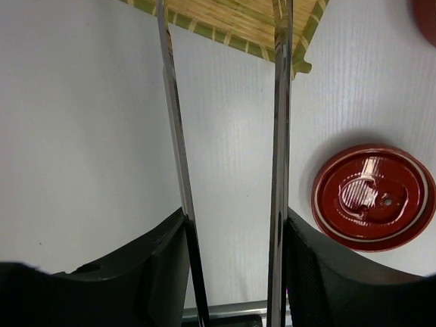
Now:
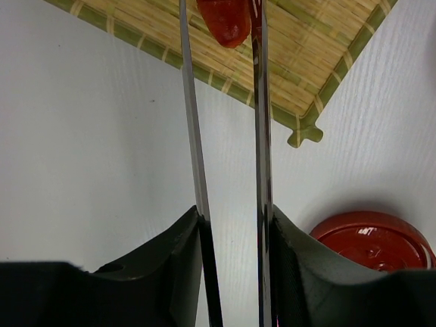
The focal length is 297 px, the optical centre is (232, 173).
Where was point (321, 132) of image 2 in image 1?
[310, 64]
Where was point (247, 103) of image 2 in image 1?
[245, 50]
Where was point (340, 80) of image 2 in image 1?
[318, 20]
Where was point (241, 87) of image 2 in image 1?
[239, 38]
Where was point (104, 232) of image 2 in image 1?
[129, 202]
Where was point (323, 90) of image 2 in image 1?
[306, 30]
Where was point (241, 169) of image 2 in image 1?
[247, 120]
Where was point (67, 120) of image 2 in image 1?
[94, 92]
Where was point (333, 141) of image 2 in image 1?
[322, 81]
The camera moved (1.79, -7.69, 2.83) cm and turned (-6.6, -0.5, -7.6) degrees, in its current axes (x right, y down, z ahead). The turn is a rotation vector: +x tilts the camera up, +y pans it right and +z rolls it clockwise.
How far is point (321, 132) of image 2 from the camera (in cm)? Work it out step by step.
Same point in image 1: (310, 64)
Lens distortion: small
Corrected for the turn = (310, 64) rotated by (6.6, 0.5, 7.6) degrees = (333, 35)
Parallax in y = 35 - 132 = -97 px
Pixels from centre = 35 - 173 = -138 px
Depth = (focal length * move down - pixels from centre * move ahead) / parallax = (297 * (-7.69) - (-138) * 2.83) / (-97) = (-2283.93 - (-390.54)) / (-97) = -1893.39 / (-97) = 19.5 cm
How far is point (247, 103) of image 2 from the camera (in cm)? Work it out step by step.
Same point in image 1: (245, 50)
Lens distortion: small
Corrected for the turn = (245, 50) rotated by (6.6, 0.5, 7.6) degrees = (268, 11)
Parallax in y = 11 - 103 = -92 px
Pixels from centre = 11 - 173 = -162 px
Depth = (focal length * move down - pixels from centre * move ahead) / parallax = (297 * (-7.69) - (-162) * 2.83) / (-92) = (-2283.93 - (-458.46)) / (-92) = -1825.47 / (-92) = 19.8 cm
